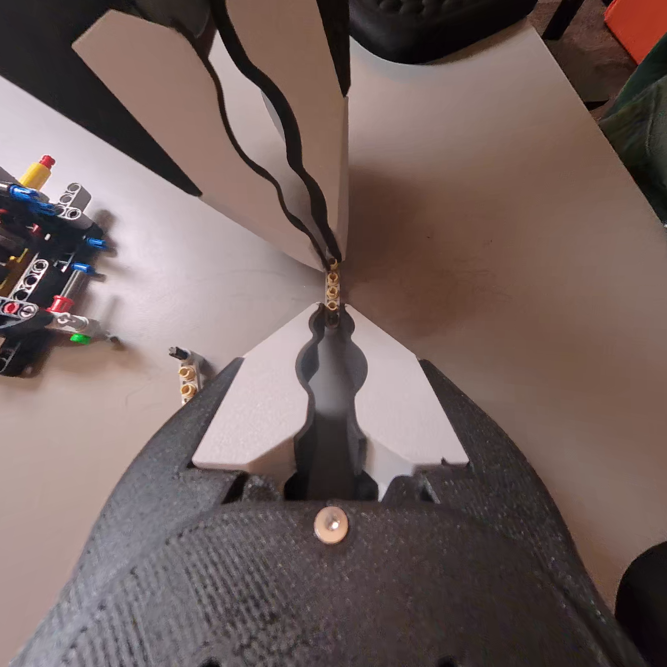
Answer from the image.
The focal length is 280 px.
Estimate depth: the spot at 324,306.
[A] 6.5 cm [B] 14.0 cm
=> [B]
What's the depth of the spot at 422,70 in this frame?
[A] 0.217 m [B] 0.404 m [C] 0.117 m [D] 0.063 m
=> [A]
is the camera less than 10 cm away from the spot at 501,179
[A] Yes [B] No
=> [B]
